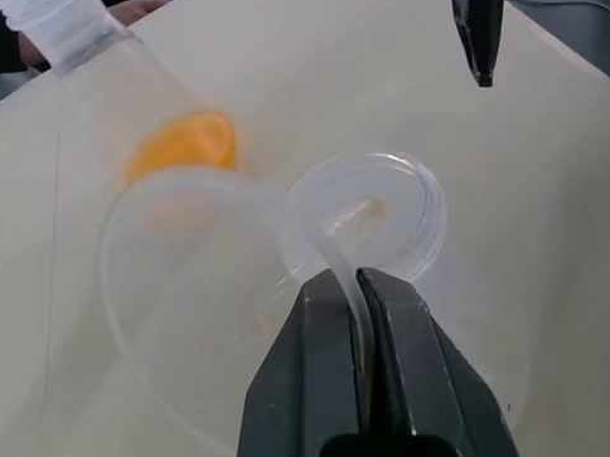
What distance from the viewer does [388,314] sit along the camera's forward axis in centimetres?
7.3

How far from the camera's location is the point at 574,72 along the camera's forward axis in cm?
32.4

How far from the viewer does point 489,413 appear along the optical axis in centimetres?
6.2

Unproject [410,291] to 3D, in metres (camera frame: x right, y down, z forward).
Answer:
(0.017, 0.010, 0.080)

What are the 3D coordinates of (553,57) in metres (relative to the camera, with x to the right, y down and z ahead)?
(0.168, -0.116, 0.338)

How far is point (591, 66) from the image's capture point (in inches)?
12.70

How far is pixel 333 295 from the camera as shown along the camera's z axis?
3.06 inches

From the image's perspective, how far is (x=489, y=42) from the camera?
6.58 inches

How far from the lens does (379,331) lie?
7.1 cm

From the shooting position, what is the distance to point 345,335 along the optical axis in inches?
2.69

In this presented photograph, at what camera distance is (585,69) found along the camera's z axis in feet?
1.056

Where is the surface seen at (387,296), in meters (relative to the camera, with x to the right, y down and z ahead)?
(0.013, 0.011, 0.078)
